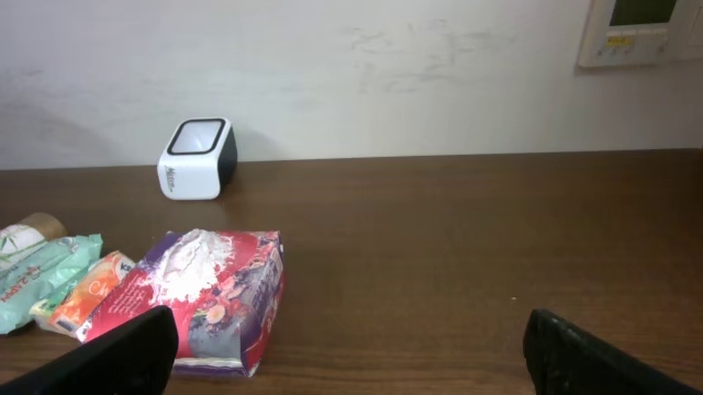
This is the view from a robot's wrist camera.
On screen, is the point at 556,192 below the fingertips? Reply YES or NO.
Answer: NO
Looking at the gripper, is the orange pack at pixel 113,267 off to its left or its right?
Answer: left
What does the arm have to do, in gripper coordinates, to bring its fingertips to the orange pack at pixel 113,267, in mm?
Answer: left 210 millimetres / down 117 millimetres / forward 187 millimetres
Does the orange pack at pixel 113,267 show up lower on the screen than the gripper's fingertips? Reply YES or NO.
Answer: NO
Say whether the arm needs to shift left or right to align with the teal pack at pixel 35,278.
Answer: left
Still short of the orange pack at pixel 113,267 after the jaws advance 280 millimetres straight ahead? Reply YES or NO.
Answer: NO
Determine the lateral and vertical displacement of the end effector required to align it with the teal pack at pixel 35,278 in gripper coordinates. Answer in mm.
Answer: left 292 millimetres / down 134 millimetres
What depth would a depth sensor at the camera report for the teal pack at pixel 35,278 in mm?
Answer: approximately 328 millimetres
